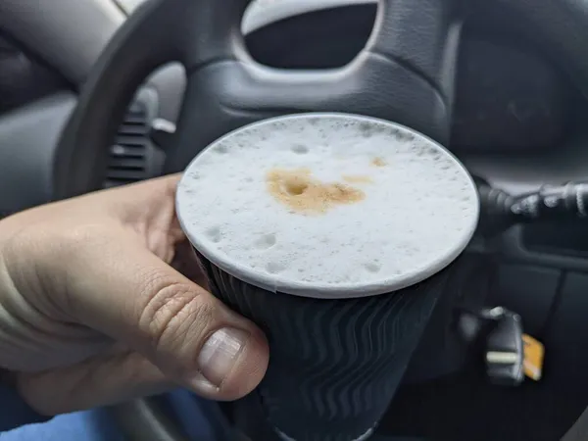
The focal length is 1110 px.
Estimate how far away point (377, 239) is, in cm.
34.3
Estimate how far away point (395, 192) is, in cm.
36.5
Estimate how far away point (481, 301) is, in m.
0.481
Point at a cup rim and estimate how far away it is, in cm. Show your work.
Location: (331, 288)
Edge pixels: (184, 232), (475, 226)
Span in the image = sqrt((475 - 184)^2 + (232 - 226)^2) = 291 px
True span ≈ 8.6 cm
Distance = focal length * true span / span in the image = 1110 * 8.6 / 291 = 32.8 cm
